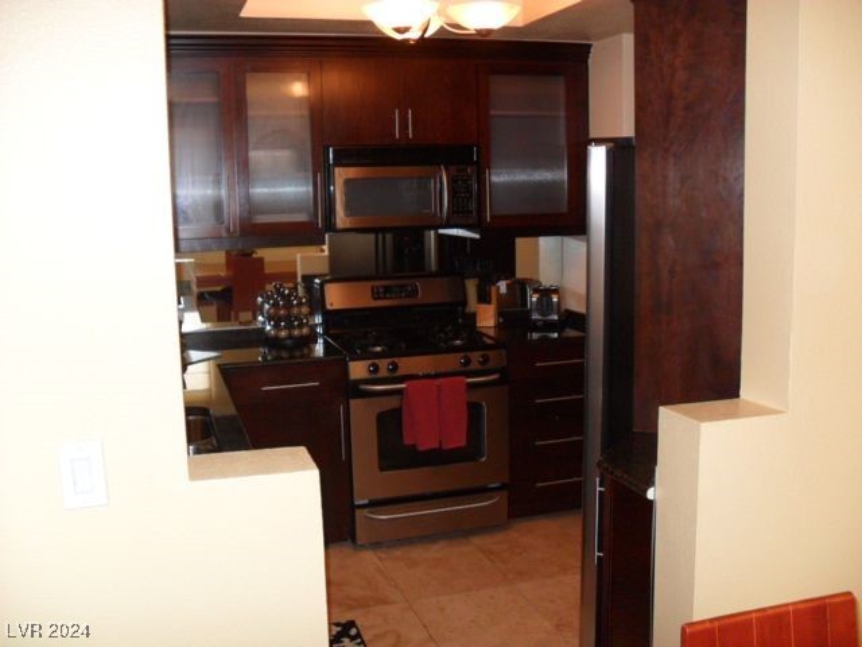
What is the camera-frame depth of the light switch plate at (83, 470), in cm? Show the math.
Edges: (83, 440), (83, 508)
Physical size across the line of sight ≈ 11.6 cm
Size in pixels = 508 - 440 = 68 px
Focal length ≈ 870 px
Distance = focal length * physical size / size in pixels = 870 * 11.6 / 68 = 148.4 cm
